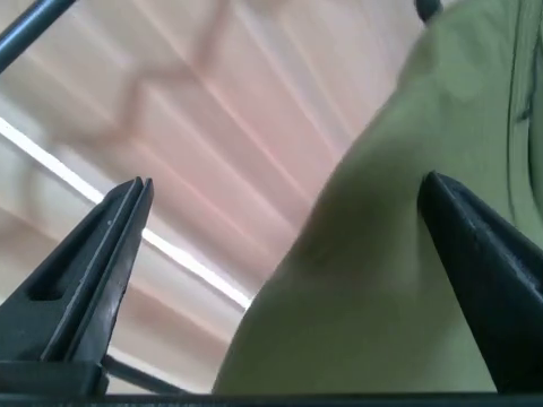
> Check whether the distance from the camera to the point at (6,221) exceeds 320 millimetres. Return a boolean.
True
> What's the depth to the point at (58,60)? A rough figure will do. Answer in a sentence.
It's 507 millimetres away.
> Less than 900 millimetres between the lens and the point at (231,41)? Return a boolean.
True
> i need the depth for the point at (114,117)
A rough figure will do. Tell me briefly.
Close to 586 millimetres.
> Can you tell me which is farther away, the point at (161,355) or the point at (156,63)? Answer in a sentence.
The point at (161,355) lies farther out.
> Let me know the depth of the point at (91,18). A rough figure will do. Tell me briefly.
Roughly 496 millimetres.
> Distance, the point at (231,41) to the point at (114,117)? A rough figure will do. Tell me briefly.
Around 238 millimetres.
